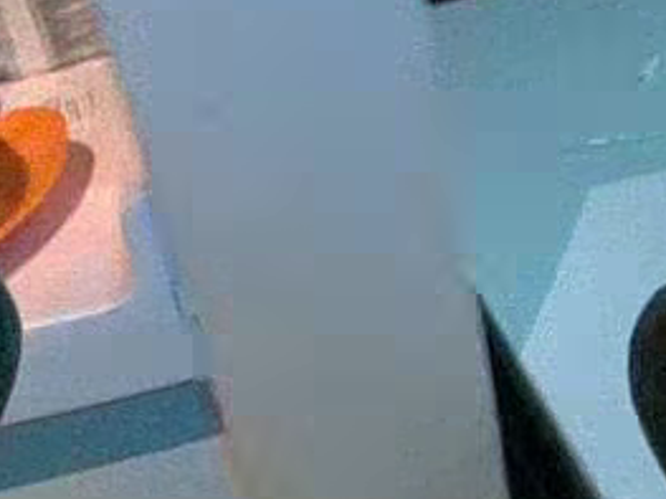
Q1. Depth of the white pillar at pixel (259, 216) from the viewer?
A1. 0.336m.

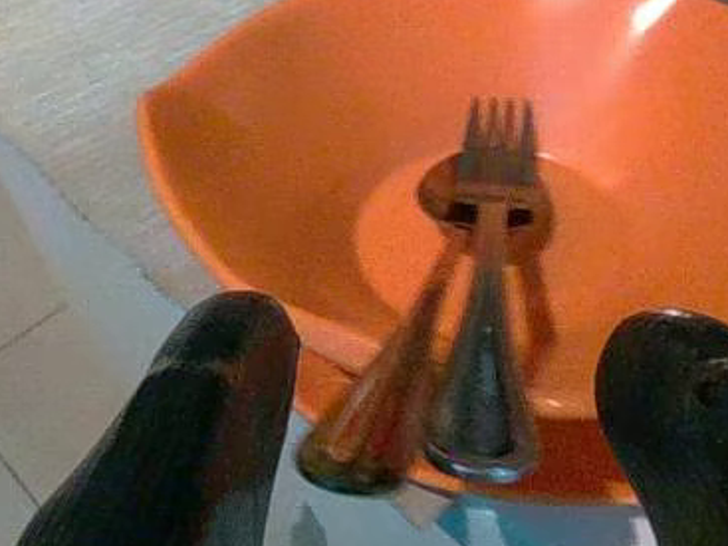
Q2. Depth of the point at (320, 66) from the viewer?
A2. 0.254m.

